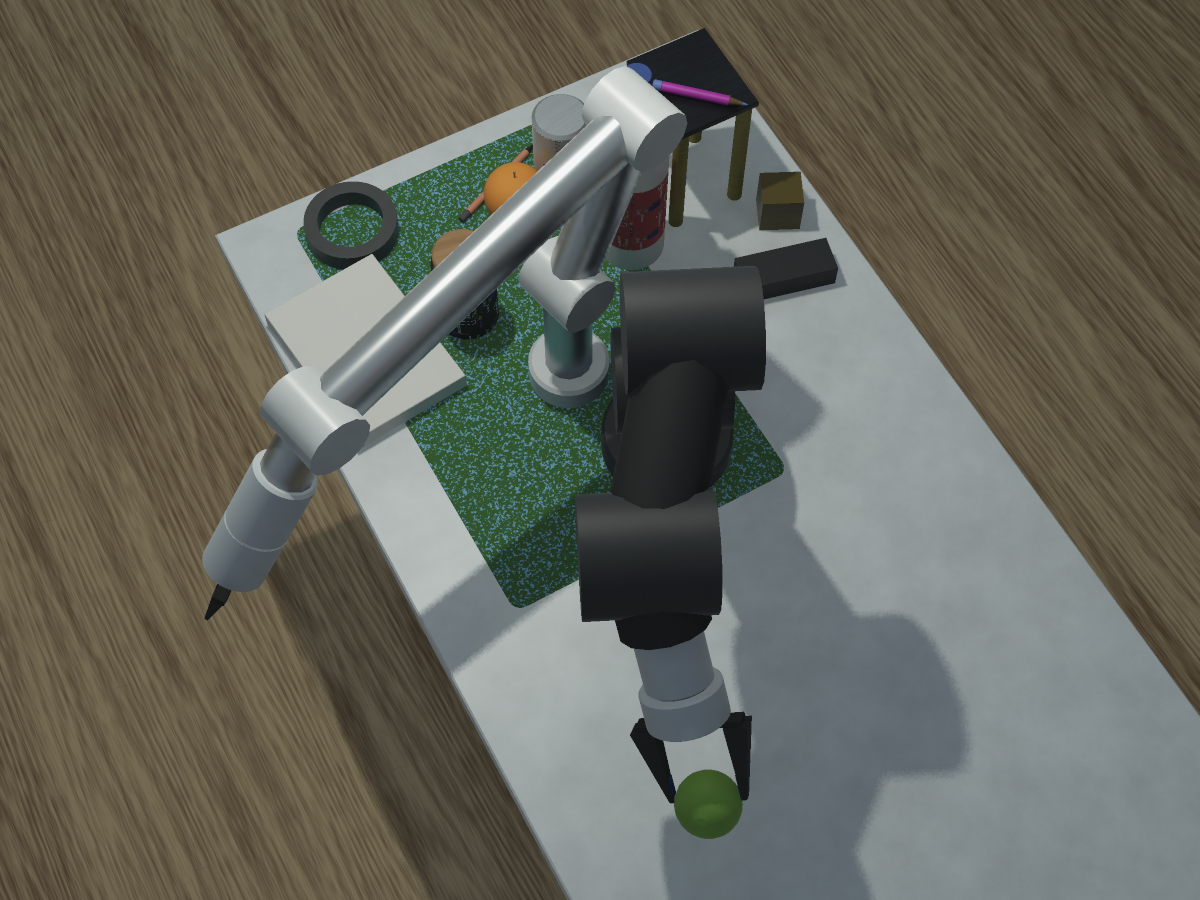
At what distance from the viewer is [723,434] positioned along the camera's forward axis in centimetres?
193.8

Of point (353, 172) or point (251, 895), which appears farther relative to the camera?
point (353, 172)

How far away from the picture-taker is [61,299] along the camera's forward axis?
301.9 cm

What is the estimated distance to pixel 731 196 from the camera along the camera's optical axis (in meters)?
2.119

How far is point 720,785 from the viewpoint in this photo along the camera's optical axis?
1.611 m

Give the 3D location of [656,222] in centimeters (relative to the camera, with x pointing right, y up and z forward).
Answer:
(6.3, 25.4, 201.2)

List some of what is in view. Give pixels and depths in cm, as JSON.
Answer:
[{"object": "pen", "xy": [695, 93], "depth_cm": 196.0}]

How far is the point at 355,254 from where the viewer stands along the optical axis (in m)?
2.058

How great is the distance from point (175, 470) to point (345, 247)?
3.062ft

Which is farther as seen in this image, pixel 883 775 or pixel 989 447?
pixel 989 447

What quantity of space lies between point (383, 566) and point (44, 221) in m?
0.894

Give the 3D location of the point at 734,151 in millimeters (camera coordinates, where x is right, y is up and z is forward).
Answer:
(153, 339, 2045)

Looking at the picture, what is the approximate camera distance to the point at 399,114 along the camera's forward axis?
3202 mm

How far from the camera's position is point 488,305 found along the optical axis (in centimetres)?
198.6

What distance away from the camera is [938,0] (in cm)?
332.9

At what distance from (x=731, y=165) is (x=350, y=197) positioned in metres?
0.446

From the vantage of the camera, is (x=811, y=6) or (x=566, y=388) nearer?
(x=566, y=388)

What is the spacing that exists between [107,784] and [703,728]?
1358mm
